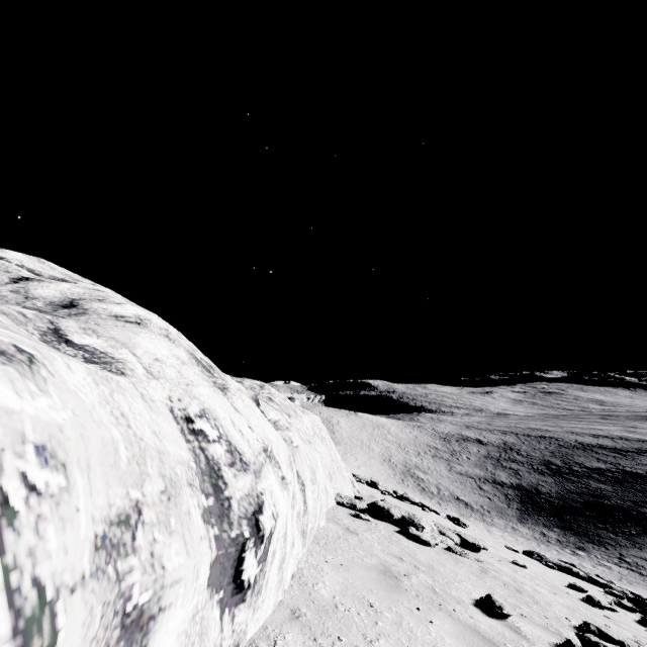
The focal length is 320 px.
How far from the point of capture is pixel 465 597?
598cm

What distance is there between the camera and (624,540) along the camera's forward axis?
42.6 metres

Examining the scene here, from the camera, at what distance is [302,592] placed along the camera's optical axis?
14.0 feet

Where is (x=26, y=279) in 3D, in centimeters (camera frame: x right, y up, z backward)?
(-405, 60, -441)

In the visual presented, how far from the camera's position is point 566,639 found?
5.55 metres

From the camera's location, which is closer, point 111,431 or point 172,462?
point 111,431

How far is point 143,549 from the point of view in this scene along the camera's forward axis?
6.47ft

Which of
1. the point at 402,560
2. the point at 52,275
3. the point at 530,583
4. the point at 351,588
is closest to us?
the point at 351,588

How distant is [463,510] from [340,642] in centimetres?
6060

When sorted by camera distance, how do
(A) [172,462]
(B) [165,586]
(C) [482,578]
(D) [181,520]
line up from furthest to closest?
(C) [482,578] > (A) [172,462] > (D) [181,520] > (B) [165,586]

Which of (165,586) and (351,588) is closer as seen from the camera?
(165,586)

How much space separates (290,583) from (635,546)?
59.5m

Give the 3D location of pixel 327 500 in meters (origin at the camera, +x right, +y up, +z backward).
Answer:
(0.11, -5.41, -9.86)

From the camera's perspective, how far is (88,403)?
7.05 ft

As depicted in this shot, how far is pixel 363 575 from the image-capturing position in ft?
18.0

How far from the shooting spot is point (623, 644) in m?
5.77

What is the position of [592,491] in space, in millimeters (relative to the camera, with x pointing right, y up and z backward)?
(48173, -30097, -57844)

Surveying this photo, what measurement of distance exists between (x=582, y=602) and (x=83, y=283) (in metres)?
14.7

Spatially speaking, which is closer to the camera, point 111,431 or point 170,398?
point 111,431

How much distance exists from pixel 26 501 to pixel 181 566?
1215mm

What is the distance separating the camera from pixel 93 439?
195cm

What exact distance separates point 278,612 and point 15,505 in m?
3.55

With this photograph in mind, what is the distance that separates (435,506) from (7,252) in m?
59.2
